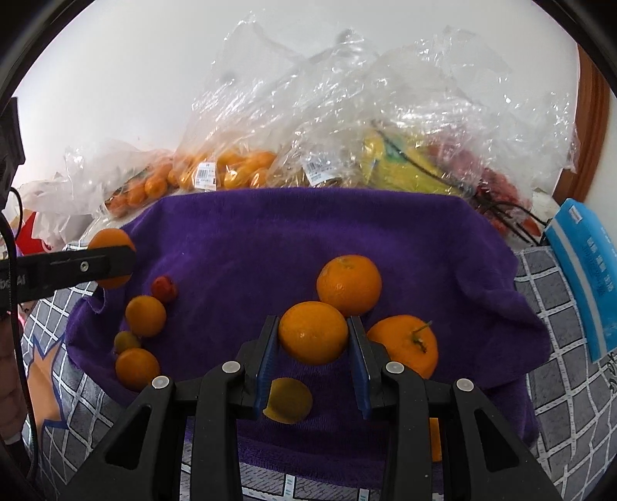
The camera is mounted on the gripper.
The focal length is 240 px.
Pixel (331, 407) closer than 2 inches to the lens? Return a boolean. False
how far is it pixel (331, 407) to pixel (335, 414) 0.2 inches
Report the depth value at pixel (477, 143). 6.7 inches
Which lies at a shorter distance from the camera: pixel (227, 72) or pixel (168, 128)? Pixel (227, 72)
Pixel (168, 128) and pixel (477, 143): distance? 18.1 inches
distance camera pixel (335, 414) 4.5 inches
